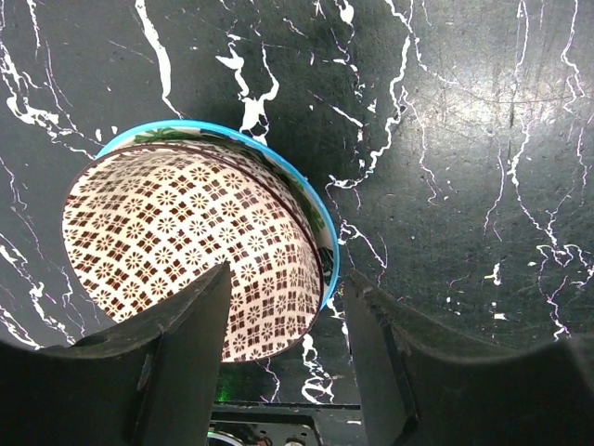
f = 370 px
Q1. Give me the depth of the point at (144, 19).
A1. 6.8 inches.

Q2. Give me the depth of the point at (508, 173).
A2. 7.1 inches.

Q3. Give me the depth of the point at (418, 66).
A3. 6.4 inches.

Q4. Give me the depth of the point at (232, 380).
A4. 12.4 inches.

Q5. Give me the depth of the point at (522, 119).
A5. 6.5 inches.

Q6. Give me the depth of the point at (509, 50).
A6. 6.0 inches.

